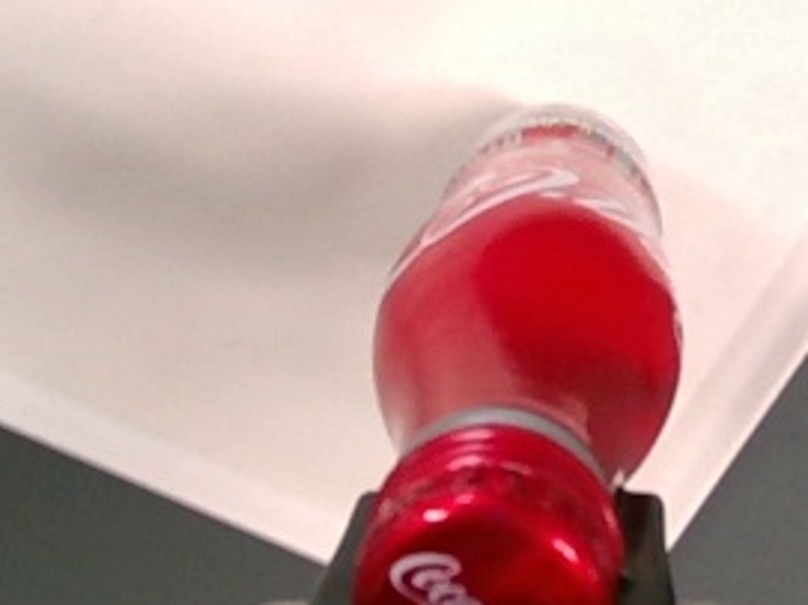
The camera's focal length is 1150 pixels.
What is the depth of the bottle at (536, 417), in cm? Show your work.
Real size ≈ 3.9 cm
Opposite edges: (384, 406), (660, 427)
Apparent size = √((660 − 384)² + (427 − 406)²) = 277 px
Depth = focal length × real size ÷ apparent size = 1150 × 3.9 ÷ 277 = 16.2 cm
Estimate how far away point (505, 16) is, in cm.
30.2
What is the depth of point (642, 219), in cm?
19.3
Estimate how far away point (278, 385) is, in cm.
32.6
